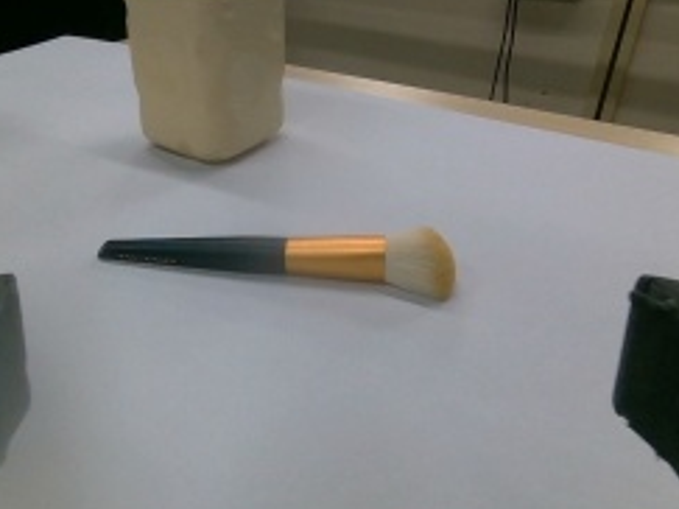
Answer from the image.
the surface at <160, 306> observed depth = 10.6 inches
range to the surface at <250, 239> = 11.5 inches
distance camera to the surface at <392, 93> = 23.0 inches
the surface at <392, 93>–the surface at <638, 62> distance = 41.7 inches
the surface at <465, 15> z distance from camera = 58.7 inches
